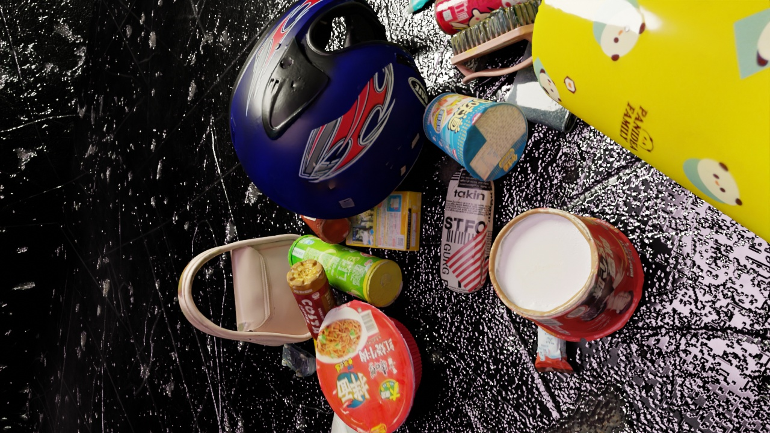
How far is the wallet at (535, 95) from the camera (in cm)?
64.9
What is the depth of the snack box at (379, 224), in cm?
84.5
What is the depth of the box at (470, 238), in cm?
71.5
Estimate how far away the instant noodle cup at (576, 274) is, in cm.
56.4
